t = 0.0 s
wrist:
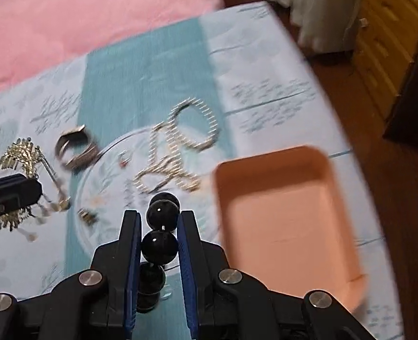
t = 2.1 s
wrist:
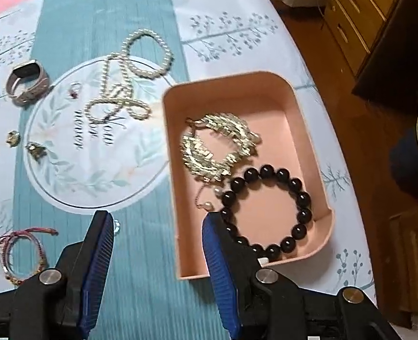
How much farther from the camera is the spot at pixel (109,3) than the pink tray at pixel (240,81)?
10.2cm

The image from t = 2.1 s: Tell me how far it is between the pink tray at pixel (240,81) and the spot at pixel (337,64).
102.6cm

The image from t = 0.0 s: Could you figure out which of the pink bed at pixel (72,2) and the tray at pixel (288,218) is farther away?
the pink bed

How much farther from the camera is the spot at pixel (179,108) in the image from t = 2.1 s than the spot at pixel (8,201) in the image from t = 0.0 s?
16.0cm

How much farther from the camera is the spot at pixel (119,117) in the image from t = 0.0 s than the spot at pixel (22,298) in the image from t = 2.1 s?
36.0cm

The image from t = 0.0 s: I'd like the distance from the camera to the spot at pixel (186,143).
37.8cm

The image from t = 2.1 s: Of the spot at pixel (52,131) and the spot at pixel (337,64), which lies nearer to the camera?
the spot at pixel (52,131)

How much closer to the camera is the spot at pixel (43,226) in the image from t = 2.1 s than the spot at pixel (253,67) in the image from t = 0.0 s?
13.8cm

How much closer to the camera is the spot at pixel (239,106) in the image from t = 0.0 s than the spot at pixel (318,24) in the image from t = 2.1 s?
77.5cm

